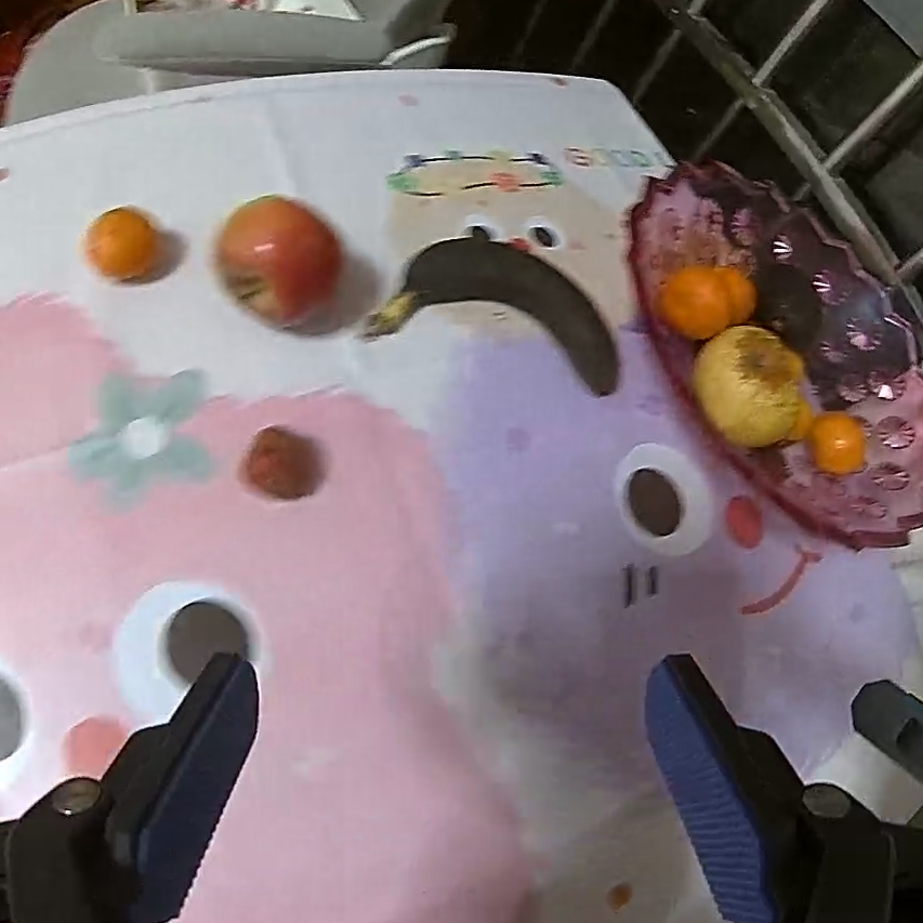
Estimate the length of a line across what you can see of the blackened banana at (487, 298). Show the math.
Physical span: about 12.2 cm
Endpoints: (402, 276), (611, 332)
Apparent span = sqrt((611 - 402)^2 + (332 - 276)^2) = 216 px
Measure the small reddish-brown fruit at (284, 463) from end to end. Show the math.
Physical span: about 3.1 cm
Endpoints: (271, 498), (297, 432)
Apparent span = sqrt((297 - 271)^2 + (498 - 432)^2) = 71 px
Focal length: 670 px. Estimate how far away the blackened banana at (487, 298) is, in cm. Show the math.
Depth = focal length * physical span / apparent span = 670 * 12.2 / 216 = 37.8 cm
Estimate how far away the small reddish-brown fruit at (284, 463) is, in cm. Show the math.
Depth = focal length * physical span / apparent span = 670 * 3.1 / 71 = 29.3 cm
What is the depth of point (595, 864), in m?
0.29
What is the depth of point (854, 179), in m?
0.48
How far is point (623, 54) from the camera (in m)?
0.63
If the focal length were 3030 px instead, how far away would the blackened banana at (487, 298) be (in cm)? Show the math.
Depth = focal length * physical span / apparent span = 3030 * 12.2 / 216 = 171.1 cm
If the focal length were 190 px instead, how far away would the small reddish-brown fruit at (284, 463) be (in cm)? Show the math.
Depth = focal length * physical span / apparent span = 190 * 3.1 / 71 = 8.3 cm
